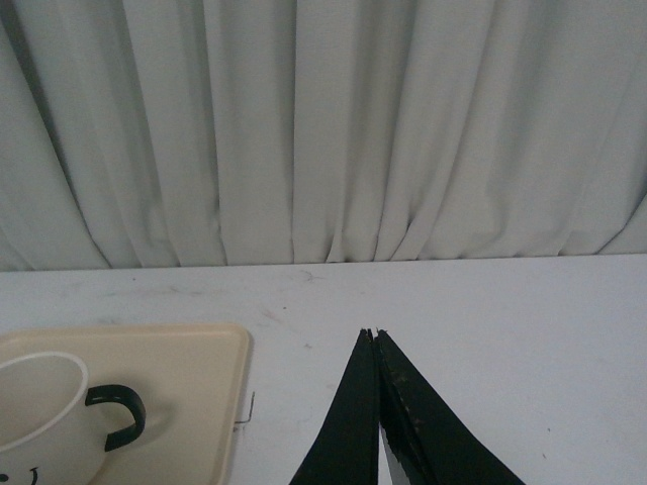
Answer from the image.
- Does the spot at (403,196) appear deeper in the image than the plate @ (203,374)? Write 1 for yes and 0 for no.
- 1
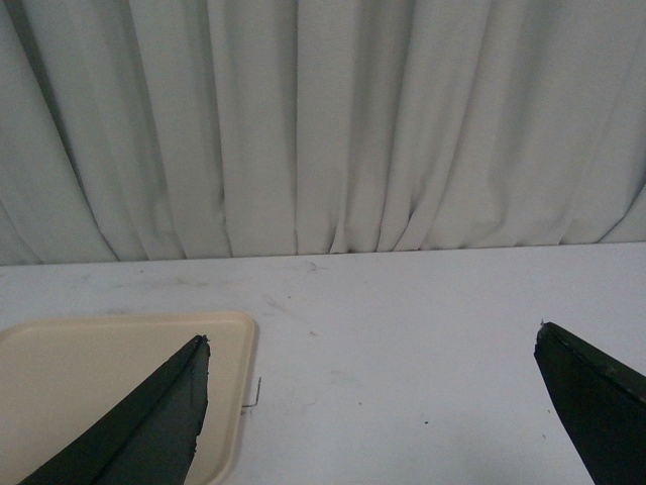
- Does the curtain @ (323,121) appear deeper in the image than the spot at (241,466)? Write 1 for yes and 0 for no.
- 1
